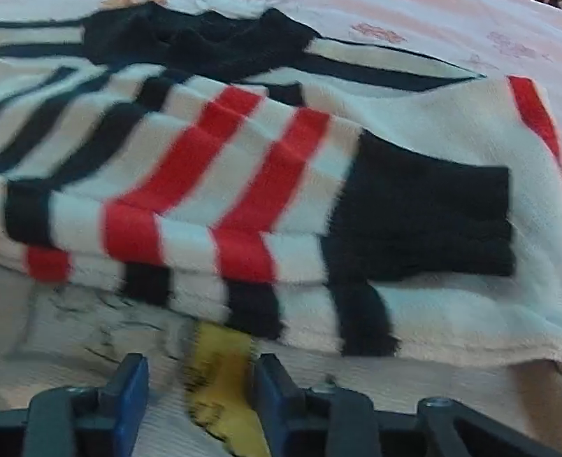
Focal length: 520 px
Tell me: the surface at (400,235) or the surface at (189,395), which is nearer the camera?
the surface at (189,395)

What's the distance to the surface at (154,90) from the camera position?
24.5 centimeters

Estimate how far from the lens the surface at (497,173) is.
22.1 centimeters

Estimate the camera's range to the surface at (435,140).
25.4 centimeters

